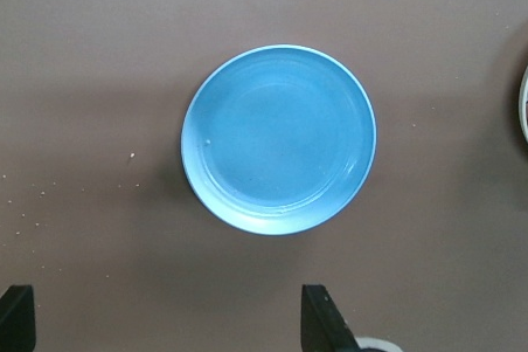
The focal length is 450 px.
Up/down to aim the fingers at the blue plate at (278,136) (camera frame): up
